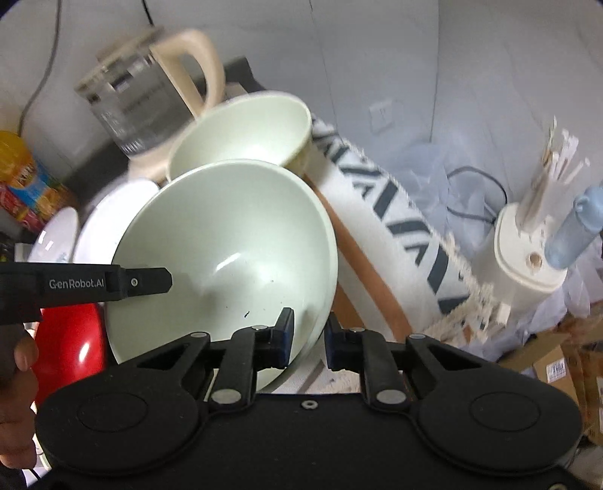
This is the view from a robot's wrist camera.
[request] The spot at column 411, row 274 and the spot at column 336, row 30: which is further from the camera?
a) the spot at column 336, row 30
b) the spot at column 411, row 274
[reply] a
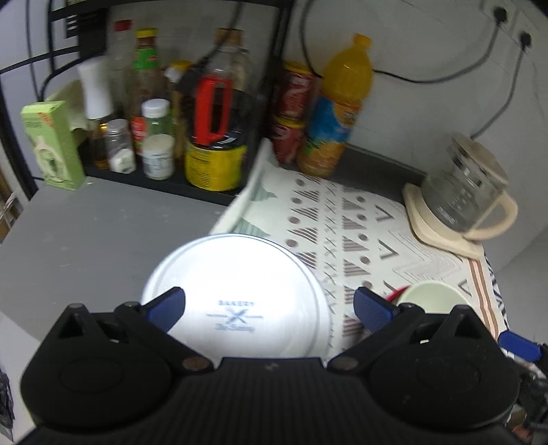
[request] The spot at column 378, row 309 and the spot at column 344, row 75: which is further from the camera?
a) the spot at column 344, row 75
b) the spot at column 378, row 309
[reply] a
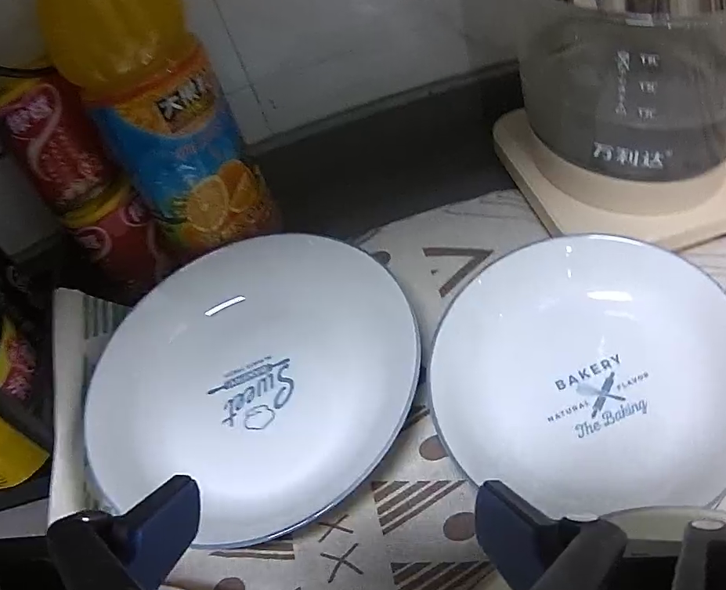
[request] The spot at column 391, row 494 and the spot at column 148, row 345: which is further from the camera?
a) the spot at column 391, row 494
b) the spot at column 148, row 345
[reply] b
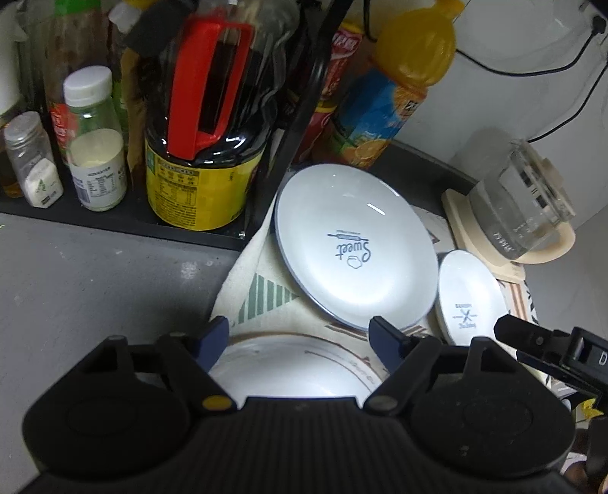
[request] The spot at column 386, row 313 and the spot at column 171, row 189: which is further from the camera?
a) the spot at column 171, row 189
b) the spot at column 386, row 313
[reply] b
